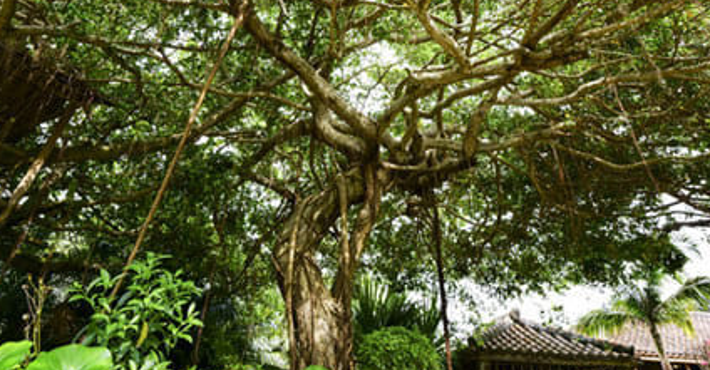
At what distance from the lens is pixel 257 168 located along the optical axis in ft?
17.3

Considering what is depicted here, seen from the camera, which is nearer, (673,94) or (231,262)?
(673,94)

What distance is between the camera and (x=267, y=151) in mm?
4516

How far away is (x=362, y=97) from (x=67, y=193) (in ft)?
12.2

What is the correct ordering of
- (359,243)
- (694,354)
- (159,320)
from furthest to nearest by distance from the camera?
(694,354)
(359,243)
(159,320)

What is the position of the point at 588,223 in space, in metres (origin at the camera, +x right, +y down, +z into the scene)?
(3.24, 0.52, 5.61)

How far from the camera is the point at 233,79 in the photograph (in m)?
4.11

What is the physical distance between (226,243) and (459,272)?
12.1 ft

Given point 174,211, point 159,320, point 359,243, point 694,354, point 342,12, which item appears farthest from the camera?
point 694,354

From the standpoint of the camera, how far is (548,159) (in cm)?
521

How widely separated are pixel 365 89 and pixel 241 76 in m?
2.03

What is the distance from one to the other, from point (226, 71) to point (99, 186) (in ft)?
7.19

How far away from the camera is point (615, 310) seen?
550 inches

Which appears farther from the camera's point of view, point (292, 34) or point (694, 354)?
point (694, 354)

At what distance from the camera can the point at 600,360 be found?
1158 cm

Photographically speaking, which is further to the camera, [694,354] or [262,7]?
[694,354]

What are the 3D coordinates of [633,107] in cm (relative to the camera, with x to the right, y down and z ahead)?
(307, -85, 435)

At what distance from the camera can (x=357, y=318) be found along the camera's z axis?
6.77m

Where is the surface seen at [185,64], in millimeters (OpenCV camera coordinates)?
(-1771, -1270, 4285)

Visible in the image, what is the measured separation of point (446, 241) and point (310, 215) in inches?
139

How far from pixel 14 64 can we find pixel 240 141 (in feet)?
7.12

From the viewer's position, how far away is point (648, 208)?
218 inches

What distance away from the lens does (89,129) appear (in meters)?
4.70
